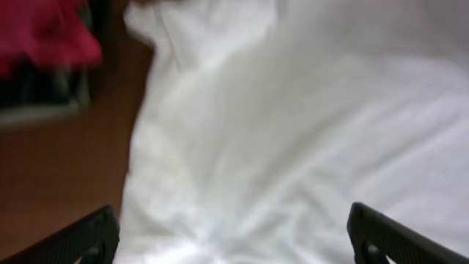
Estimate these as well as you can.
Question: What two moves in the plane at right angles to the fingers would put the TCP in line with the red garment at (46, 37) in cm?
Answer: 21.8 cm to the left and 5.2 cm up

Question: fingertips to the red garment at (46, 37), forward component along the approach axis only in cm?
Answer: About 22.2 cm

